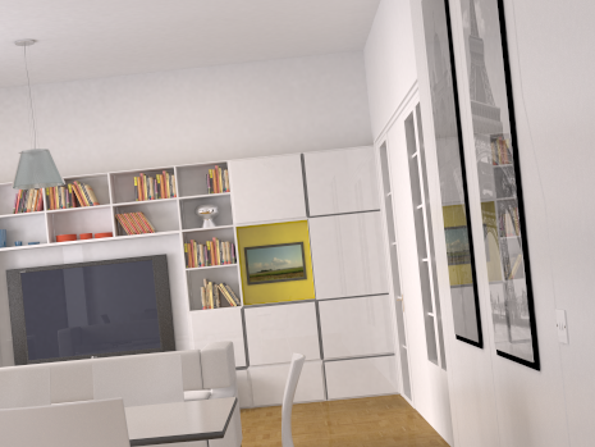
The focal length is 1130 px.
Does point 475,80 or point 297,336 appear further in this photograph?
point 297,336

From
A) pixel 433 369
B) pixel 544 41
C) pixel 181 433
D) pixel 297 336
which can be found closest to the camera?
pixel 544 41

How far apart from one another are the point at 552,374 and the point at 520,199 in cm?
63

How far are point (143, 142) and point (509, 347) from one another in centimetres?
782

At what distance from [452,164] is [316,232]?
19.4 feet

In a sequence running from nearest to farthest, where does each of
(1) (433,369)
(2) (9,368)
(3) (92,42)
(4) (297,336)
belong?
(2) (9,368) < (1) (433,369) < (3) (92,42) < (4) (297,336)

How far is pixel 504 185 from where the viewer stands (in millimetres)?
4203

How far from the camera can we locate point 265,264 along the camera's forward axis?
11574mm

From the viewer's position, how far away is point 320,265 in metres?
11.3

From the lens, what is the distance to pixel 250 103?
11.7 metres

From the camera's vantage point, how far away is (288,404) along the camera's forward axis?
4756 millimetres

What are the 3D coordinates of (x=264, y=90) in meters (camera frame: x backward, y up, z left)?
(-11.74, 1.37, 0.35)

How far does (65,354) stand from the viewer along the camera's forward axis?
450 inches

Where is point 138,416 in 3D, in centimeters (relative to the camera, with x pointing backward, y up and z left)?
(-506, -87, 71)

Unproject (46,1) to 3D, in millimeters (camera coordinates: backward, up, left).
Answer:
(-8496, 1660, 1883)

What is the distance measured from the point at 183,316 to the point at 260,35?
3000 millimetres

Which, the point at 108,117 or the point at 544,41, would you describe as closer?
the point at 544,41

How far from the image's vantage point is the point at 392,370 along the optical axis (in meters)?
11.2

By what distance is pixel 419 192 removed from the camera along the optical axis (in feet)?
28.4

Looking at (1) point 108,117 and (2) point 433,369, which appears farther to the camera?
(1) point 108,117

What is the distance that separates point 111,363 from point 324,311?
5.44 metres

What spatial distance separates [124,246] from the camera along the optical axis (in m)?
11.6

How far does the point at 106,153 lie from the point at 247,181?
1.56 m
